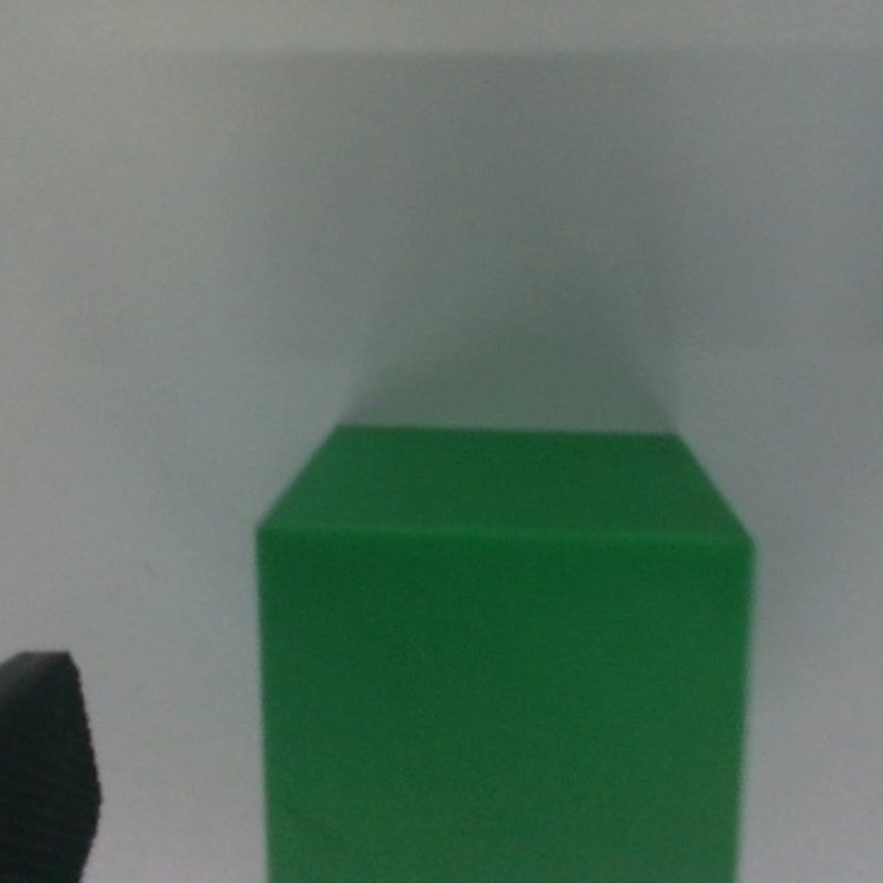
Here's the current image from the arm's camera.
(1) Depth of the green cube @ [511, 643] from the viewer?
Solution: 0.125 meters
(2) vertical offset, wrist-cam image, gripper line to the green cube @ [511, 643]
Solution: 0.006 meters up
